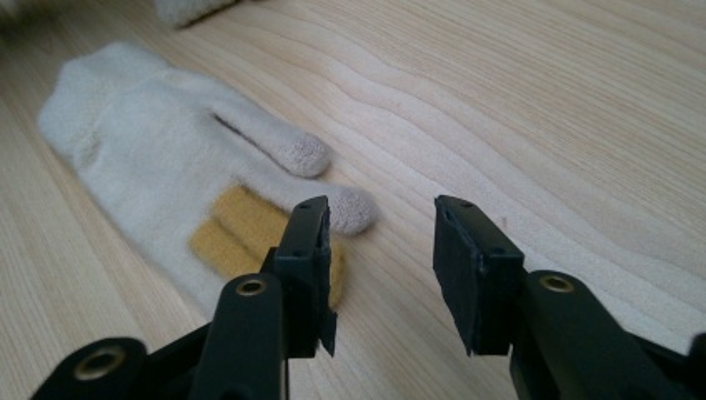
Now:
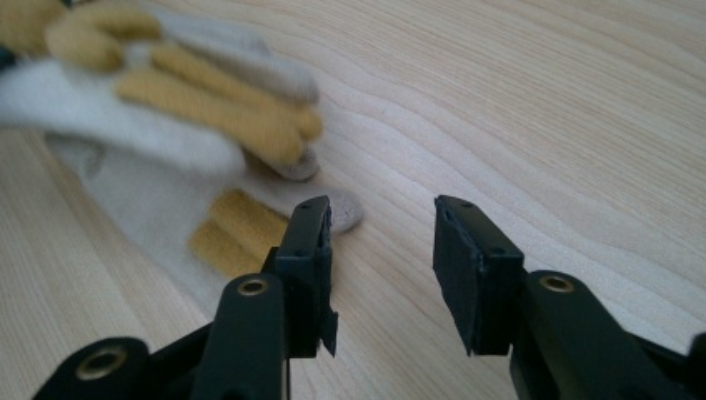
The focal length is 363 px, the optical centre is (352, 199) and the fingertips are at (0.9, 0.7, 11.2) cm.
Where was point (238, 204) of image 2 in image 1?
[244, 202]
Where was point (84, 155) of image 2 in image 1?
[79, 145]
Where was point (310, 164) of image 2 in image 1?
[321, 160]
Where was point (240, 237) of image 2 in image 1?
[246, 237]
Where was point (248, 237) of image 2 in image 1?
[255, 237]
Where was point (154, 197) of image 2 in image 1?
[154, 192]
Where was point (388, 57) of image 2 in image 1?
[405, 46]
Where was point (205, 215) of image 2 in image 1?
[208, 213]
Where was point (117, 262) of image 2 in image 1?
[114, 260]
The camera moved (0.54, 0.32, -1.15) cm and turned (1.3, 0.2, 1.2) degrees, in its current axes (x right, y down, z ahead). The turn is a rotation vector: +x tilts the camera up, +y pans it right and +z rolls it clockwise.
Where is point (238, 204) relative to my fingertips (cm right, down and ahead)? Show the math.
Same point in image 1: (244, 202)
Lens distortion: small
With the camera's turn undone = (244, 202) rotated by (-1.3, -0.2, -1.2) degrees = (243, 213)
Disparity in y = 213 − 204 = 9 px, too small to triangulate
Depth ≈ 17.1 cm
Right of the camera = (x − centre x) × depth ÷ focal length = (238 − 352) × 17.1 ÷ 363 = -5.4 cm
Down from the camera = (y − centre y) × depth ÷ focal length = (204 − 199) × 17.1 ÷ 363 = 0.2 cm
From the fingertips = (right, down, depth) − fingertips = (-5.4, 0.2, 17.1) − (0.9, 0.7, 11.2) = (-6.3, -0.5, 5.9) cm
Would the fingertips close on that exact spot? no
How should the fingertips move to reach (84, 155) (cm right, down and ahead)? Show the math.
Same point in image 1: (79, 145)
Lens distortion: small
With the camera's turn undone = (79, 145) rotated by (-1.3, -0.2, -1.2) degrees = (77, 159)
Disparity in x = 77 − 84 = -7 px, too small to triangulate
Depth ≈ 19.2 cm
Right of the camera = (x − centre x) × depth ÷ focal length = (84 − 352) × 19.2 ÷ 363 = -14.2 cm
Down from the camera = (y − centre y) × depth ÷ focal length = (155 − 199) × 19.2 ÷ 363 = -2.3 cm
From the fingertips = (right, down, depth) − fingertips = (-14.2, -2.3, 19.2) − (0.9, 0.7, 11.2) = (-15.1, -3.0, 8.0) cm
Would the fingertips close on that exact spot? no
